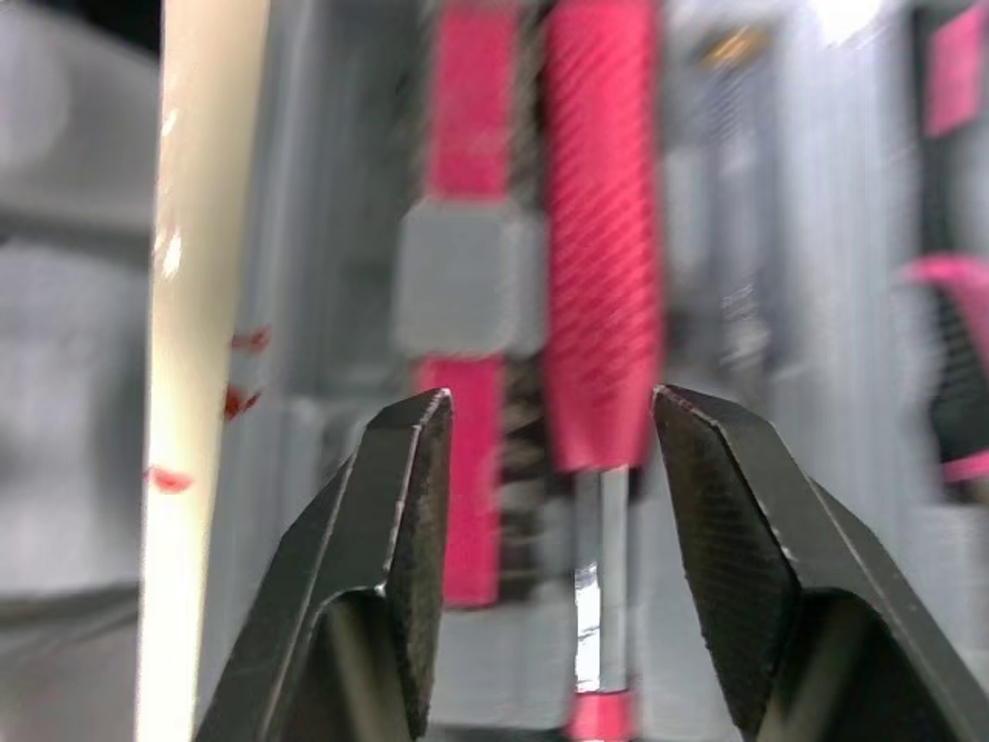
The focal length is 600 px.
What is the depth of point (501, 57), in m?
0.112
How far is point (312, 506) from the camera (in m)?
0.068
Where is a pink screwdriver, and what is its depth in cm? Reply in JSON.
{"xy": [606, 328], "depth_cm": 10.5}
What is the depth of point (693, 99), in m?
0.117
